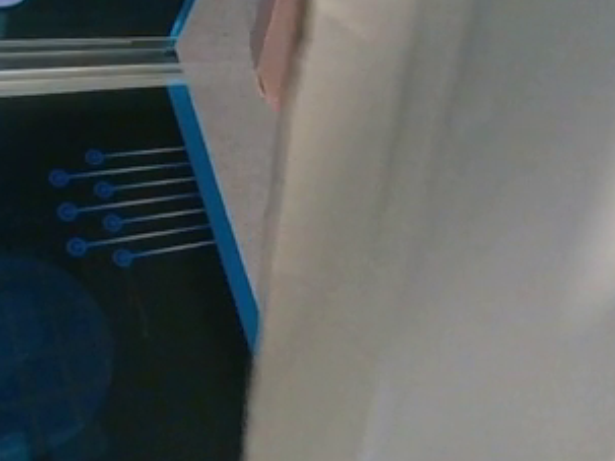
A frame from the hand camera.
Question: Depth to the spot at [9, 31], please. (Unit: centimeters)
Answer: 78.4 cm

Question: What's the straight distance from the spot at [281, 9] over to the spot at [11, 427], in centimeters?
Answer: 41.2 cm

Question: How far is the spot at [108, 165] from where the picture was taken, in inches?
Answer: 32.3 in

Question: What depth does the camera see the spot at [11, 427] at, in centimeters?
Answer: 68.9 cm

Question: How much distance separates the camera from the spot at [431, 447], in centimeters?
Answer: 14.5 cm

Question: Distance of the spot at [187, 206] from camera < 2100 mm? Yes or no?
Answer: yes

